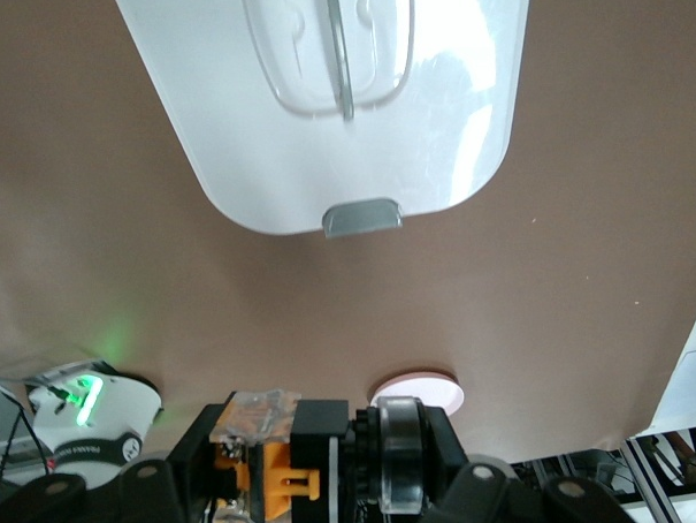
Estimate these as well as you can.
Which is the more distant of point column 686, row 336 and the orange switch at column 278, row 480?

point column 686, row 336

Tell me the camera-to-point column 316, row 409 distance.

14.2 cm

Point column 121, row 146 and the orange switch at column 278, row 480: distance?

45.2 cm

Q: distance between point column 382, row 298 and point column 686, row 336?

58.7 cm

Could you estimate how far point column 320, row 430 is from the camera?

12.9 cm

